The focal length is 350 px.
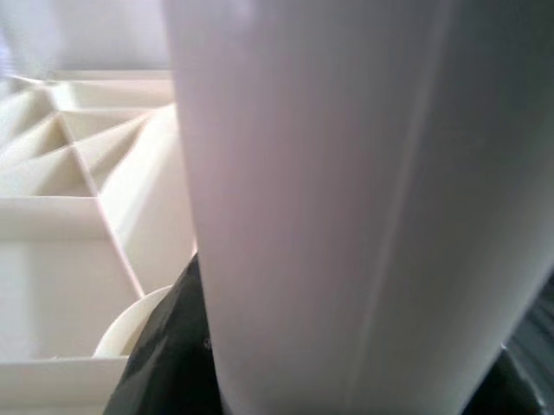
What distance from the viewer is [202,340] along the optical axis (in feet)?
0.201

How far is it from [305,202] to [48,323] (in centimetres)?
19.4

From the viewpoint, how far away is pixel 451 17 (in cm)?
3.6

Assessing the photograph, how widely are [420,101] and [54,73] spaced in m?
0.517

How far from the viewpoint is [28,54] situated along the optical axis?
16.75 inches

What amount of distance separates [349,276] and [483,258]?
0.073 ft

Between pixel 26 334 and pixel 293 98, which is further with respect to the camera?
pixel 26 334

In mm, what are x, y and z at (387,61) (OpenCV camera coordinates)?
(12, -16, 39)

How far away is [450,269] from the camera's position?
0.164 ft

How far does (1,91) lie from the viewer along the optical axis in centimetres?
43.0

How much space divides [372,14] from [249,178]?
26 millimetres

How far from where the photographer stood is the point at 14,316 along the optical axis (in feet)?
0.615

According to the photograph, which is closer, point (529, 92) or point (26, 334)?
point (529, 92)

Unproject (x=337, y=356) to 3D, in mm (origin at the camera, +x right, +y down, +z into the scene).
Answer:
(10, 24, 55)

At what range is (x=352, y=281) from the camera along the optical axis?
1.94 inches

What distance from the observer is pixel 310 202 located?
0.046 metres

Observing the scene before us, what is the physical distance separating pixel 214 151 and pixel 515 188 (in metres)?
0.044

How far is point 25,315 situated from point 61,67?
0.361 meters

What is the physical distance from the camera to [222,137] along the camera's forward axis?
0.172 feet

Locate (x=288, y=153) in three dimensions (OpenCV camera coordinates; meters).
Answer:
(0.002, -0.006, 0.045)
